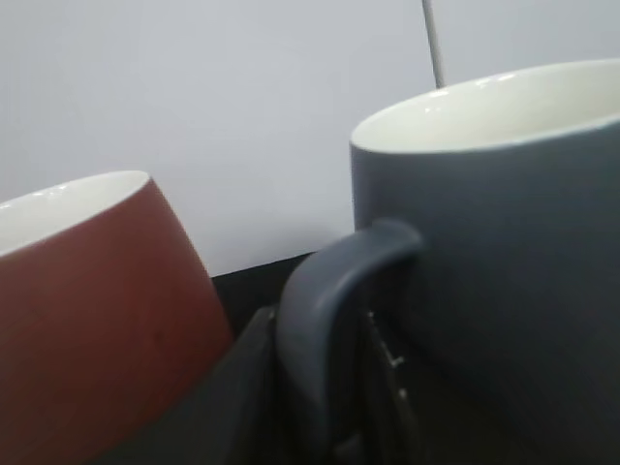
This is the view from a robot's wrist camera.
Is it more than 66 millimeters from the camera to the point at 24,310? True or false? True.
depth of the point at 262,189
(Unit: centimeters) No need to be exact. 27 centimeters.
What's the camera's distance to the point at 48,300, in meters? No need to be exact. 0.11 meters.
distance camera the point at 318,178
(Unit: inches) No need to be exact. 11 inches.
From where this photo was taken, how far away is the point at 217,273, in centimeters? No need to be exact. 28 centimeters.
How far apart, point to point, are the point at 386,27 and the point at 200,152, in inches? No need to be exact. 5 inches.
